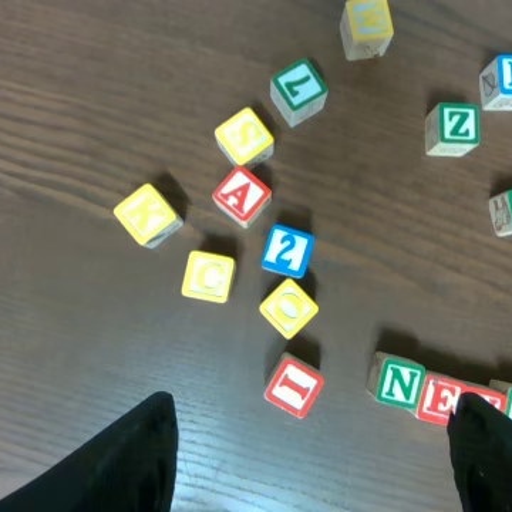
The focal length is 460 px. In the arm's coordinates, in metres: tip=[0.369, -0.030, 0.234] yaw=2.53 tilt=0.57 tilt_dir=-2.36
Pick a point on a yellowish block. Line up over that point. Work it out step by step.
Yellowish block: at (245, 140)
Going straight down, the gripper lands at: (269, 337)
Gap right in the picture ≈ -0.020 m
Gap up in the picture ≈ 0.134 m
Picture right, in the arm's axes = (cos(yaw), sin(yaw)) = (cos(2.53), sin(2.53)) = (-0.819, 0.574)
Picture up, in the arm's axes = (-sin(yaw), cos(yaw)) = (-0.574, -0.819)
Move = gap right · picture right + gap up · picture up = -0.020 · (-0.819, 0.574) + 0.134 · (-0.574, -0.819) = (-0.061, -0.121) m
Target = tip + move = (0.369, -0.030) + (-0.061, -0.121) = (0.308, -0.151) m
Distance to move = √((-0.061)² + (-0.121)²) = 0.136 m
Lined up to begin with (within 0.02 m)? 0.136 ≥ 0.02, so no
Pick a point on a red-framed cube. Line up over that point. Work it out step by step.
Red-framed cube: at (242, 196)
Going straight down, the gripper lands at: (269, 337)
Gap right in the picture ≈ -0.021 m
Gap up in the picture ≈ 0.094 m
Picture right, in the arm's axes = (cos(yaw), sin(yaw)) = (cos(2.53), sin(2.53)) = (-0.819, 0.574)
Picture up, in the arm's axes = (-sin(yaw), cos(yaw)) = (-0.574, -0.819)
Move = gap right · picture right + gap up · picture up = -0.021 · (-0.819, 0.574) + 0.094 · (-0.574, -0.819) = (-0.037, -0.089) m
Target = tip + move = (0.369, -0.030) + (-0.037, -0.089) = (0.332, -0.119) m
Distance to move = √((-0.037)² + (-0.089)²) = 0.096 m
Lined up to begin with (within 0.02 m)? 0.096 ≥ 0.02, so no
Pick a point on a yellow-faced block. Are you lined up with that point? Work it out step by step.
Yellow-faced block: at (289, 307)
Going straight down, the gripper lands at: (269, 337)
Gap right in the picture ≈ 0.012 m
Gap up in the picture ≈ 0.021 m
Picture right, in the arm's axes = (cos(yaw), sin(yaw)) = (cos(2.53), sin(2.53)) = (-0.819, 0.574)
Picture up, in the arm's axes = (-sin(yaw), cos(yaw)) = (-0.574, -0.819)
Move = gap right · picture right + gap up · picture up = 0.012 · (-0.819, 0.574) + 0.021 · (-0.574, -0.819) = (-0.022, -0.010) m
Target = tip + move = (0.369, -0.030) + (-0.022, -0.010) = (0.347, -0.040) m
Distance to move = √((-0.022)² + (-0.010)²) = 0.024 m
Lined up (within 0.02 m)? 0.024 ≥ 0.02, so no
